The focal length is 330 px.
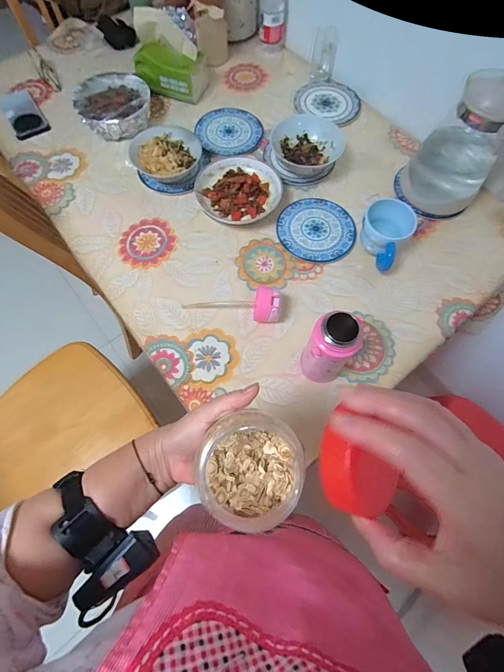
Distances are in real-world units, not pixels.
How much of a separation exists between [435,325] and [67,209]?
31.65 inches

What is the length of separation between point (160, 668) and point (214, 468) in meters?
0.132

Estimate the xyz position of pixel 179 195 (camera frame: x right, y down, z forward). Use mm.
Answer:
(-163, -313, 732)

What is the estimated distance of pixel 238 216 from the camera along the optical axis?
0.692 meters

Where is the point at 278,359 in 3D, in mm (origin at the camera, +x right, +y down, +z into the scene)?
(48, 43, 597)

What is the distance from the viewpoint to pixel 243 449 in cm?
28.0

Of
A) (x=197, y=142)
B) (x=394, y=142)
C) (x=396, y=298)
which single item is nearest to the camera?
(x=396, y=298)

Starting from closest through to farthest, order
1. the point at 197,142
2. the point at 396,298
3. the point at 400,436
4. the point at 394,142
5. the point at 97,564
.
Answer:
1. the point at 400,436
2. the point at 97,564
3. the point at 396,298
4. the point at 197,142
5. the point at 394,142

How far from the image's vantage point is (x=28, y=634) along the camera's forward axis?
0.761 feet

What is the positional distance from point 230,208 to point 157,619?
0.667 meters

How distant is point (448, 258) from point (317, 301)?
0.303m

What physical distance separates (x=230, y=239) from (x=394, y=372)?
0.416 metres

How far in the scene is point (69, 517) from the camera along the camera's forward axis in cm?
28.3

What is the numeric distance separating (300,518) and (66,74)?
1.216 m

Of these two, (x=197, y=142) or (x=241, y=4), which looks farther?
(x=241, y=4)

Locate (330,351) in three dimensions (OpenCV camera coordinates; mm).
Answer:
(107, 21, 446)

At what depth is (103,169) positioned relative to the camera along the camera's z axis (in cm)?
75.9

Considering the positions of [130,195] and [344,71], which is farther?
[344,71]

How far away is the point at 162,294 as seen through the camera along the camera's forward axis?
0.633m

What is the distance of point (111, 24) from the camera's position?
0.936 metres

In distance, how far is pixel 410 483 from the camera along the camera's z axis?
16.6cm

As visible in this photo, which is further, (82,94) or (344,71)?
(344,71)

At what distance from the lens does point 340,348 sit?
441 mm
